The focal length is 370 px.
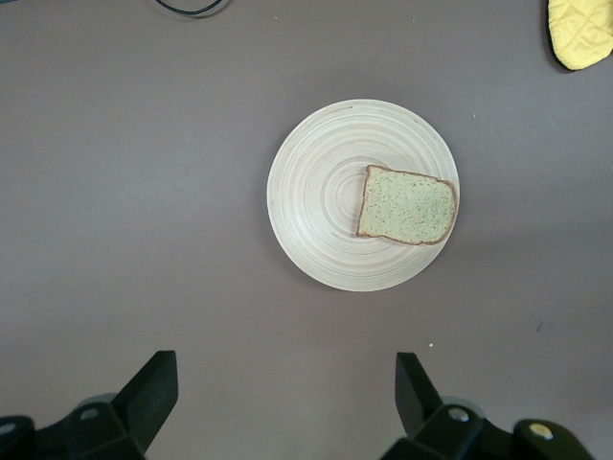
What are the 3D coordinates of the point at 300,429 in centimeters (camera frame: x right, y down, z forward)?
(-1.7, 36.2, 68.3)

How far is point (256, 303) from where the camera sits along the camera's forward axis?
2.157 ft

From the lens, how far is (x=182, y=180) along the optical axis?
634mm

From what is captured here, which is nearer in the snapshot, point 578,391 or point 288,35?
point 288,35

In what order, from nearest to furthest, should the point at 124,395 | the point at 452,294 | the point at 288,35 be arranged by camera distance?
the point at 124,395, the point at 288,35, the point at 452,294

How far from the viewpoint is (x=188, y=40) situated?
23.78 inches

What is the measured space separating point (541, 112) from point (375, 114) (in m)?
0.273

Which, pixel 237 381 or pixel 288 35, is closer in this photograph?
pixel 288 35

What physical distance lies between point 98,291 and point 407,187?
569 millimetres

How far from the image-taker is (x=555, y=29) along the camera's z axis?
1.852ft

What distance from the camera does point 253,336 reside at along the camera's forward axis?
665 millimetres

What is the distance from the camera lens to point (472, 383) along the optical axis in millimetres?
658

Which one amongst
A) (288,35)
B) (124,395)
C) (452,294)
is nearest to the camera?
(124,395)

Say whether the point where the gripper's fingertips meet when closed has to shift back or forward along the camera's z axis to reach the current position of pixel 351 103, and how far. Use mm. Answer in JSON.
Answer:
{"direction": "forward", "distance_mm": 403}

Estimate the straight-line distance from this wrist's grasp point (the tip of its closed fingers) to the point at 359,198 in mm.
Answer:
480

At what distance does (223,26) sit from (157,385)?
24.24 inches

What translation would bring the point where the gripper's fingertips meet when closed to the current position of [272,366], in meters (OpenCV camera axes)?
(-0.057, 0.177, 0.506)

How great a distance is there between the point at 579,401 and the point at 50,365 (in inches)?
38.05

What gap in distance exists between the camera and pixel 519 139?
23.69 inches

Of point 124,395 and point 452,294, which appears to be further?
point 452,294

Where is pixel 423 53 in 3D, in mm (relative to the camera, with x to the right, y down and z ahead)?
(184, -291, 594)

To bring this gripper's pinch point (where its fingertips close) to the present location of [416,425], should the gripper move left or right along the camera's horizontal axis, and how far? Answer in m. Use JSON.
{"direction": "right", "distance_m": 0.045}

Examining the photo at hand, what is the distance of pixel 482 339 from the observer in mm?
648

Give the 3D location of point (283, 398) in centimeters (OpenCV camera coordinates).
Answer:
(-4.7, 30.0, 67.6)

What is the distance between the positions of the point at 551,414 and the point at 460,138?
0.517 meters

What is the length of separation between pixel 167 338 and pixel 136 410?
0.604 meters

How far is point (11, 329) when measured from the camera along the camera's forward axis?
0.681 metres
